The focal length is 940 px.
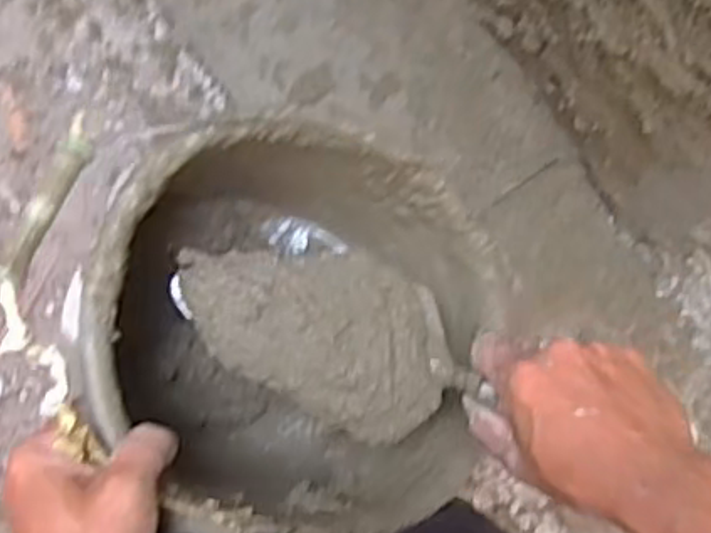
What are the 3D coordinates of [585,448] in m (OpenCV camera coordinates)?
(0.118, 0.093, 0.474)

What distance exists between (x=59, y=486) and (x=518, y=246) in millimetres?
969

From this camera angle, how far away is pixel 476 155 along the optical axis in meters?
1.267

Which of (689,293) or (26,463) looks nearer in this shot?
(26,463)

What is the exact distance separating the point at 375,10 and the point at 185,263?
0.819 metres

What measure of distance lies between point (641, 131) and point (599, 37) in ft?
0.392

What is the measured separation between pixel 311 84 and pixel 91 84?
313 mm

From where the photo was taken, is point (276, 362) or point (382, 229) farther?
point (382, 229)

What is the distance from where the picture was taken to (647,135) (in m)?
1.016

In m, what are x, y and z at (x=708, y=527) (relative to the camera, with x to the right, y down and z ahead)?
(0.168, 0.124, 0.438)

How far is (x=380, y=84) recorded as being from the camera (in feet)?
4.191

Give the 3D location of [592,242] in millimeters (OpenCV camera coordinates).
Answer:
(335, -33, 1317)

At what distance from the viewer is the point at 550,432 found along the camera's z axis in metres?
0.481

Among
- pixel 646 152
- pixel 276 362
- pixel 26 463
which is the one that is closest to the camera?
pixel 26 463

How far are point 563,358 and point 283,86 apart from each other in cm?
85.0

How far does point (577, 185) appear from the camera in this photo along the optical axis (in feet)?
4.291

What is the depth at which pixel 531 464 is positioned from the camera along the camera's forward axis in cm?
49.1

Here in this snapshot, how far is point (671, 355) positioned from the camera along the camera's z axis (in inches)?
52.44

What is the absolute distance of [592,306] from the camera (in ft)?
4.355

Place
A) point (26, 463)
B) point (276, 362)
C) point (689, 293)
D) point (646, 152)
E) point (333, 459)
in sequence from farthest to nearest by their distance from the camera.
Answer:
point (689, 293)
point (646, 152)
point (333, 459)
point (276, 362)
point (26, 463)

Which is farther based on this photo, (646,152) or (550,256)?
(550,256)

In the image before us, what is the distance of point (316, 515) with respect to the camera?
1.836ft

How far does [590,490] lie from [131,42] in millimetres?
1047
